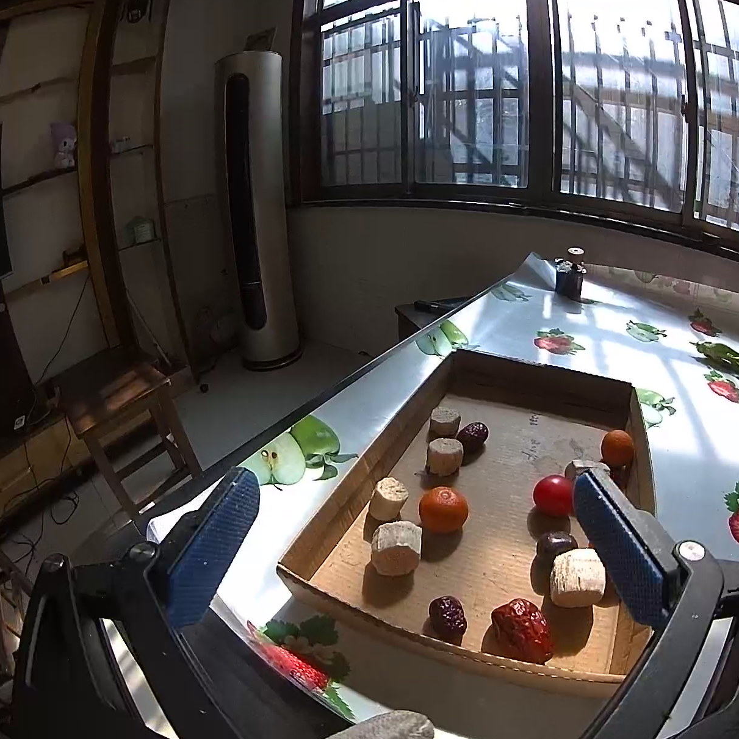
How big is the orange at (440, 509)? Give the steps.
Actual span ≈ 3.3 cm
Opposite edges: (418, 509), (468, 509)
Span in the image = 468 − 418 = 50 px
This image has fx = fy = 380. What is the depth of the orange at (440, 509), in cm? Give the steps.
Distance from the camera = focal length × actual span ÷ span in the image = 380 × 3.3 ÷ 50 = 25.1 cm
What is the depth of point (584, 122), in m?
1.173
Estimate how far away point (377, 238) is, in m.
1.704
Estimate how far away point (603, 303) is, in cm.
68.1
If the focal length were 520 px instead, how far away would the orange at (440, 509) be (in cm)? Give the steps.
Distance from the camera = focal length × actual span ÷ span in the image = 520 × 3.3 ÷ 50 = 34.3 cm
